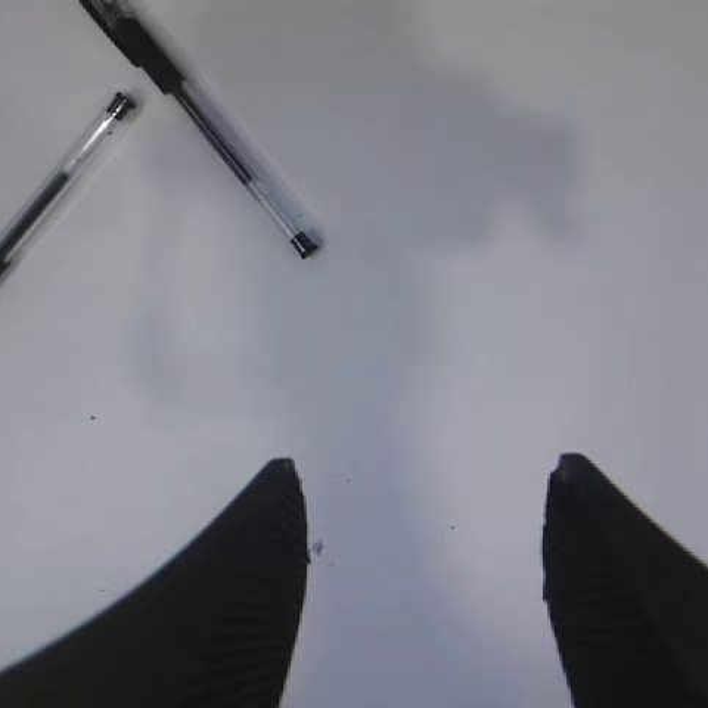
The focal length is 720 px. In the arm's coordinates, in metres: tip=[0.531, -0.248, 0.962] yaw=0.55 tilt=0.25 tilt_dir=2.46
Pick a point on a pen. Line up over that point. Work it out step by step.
Pen: pixel (126, 40)
Spot straight below the gripper: (448, 311)
Offset right in the picture ≈ -0.124 m
Offset up in the picture ≈ 0.103 m
Picture right, in the arm's axes = (cos(yaw), sin(yaw)) = (cos(0.55), sin(0.55)) = (0.853, 0.523)
Picture up, in the arm's axes = (-sin(yaw), cos(yaw)) = (-0.523, 0.853)
Move = offset right * picture right + offset up * picture up = -0.124 * (0.853, 0.523) + 0.103 * (-0.523, 0.853) = (-0.160, 0.023) m
New position = tip + move = (0.531, -0.248) + (-0.160, 0.023) = (0.371, -0.225) m
Distance to move = sqrt((-0.160)^2 + 0.023^2) = 0.162 m
Already lined up (within 0.02 m)? 0.162 >= 0.02, so no
